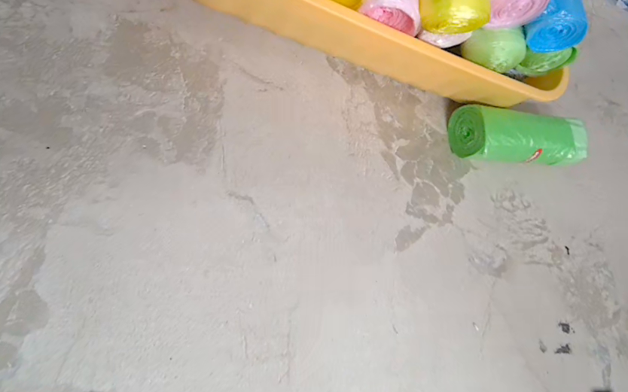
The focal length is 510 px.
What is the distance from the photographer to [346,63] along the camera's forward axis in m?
0.378

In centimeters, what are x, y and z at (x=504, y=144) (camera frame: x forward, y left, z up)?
(39.2, -15.3, 4.0)

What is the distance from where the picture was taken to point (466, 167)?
0.417 meters

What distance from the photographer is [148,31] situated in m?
0.305

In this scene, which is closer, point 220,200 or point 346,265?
point 220,200

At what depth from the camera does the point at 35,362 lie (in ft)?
0.813

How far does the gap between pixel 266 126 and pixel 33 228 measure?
140mm

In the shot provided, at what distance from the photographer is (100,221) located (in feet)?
0.891

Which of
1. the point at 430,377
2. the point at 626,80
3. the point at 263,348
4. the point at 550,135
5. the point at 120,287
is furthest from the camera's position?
the point at 626,80

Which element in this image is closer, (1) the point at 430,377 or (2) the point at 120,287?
(2) the point at 120,287

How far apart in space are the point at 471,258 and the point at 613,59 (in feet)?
1.281

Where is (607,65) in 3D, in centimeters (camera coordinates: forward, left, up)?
(59.2, -36.7, 15.4)

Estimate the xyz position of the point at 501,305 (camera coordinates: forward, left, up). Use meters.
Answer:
(0.403, -0.149, -0.079)

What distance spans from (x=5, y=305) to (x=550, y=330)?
38.6 cm

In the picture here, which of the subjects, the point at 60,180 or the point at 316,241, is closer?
the point at 60,180

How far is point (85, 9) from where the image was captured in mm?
289

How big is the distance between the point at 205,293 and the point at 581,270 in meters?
0.355

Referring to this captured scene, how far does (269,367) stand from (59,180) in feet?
0.481

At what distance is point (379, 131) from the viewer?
1.247 feet

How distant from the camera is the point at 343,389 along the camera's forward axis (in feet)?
1.052

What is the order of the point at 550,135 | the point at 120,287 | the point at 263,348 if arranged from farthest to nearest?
the point at 550,135, the point at 263,348, the point at 120,287

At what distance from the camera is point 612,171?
0.538 m

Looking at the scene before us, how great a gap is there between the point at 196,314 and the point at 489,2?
9.91 inches
